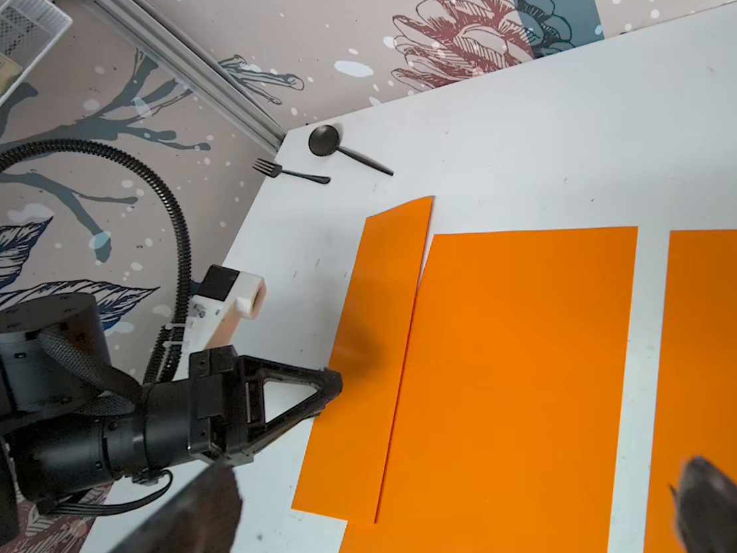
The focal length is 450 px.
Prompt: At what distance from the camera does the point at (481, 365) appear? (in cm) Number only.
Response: 37.2

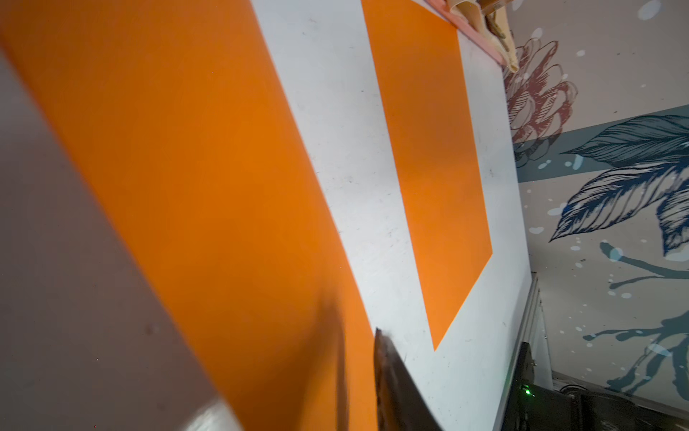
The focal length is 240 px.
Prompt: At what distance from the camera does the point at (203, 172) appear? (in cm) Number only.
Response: 9.4

